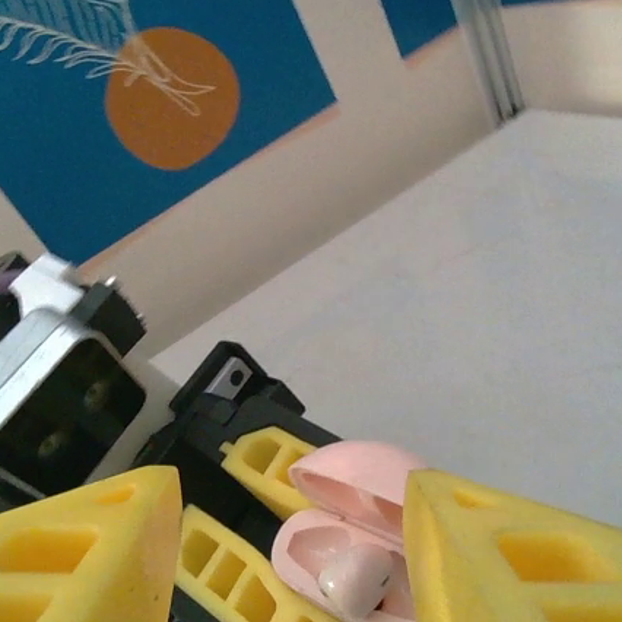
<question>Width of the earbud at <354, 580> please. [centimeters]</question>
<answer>1.7 centimeters.</answer>
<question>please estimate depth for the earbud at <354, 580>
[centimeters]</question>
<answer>12.8 centimeters.</answer>
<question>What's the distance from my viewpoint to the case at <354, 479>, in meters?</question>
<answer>0.139 meters.</answer>
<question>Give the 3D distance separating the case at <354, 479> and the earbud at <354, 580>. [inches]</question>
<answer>0.9 inches.</answer>
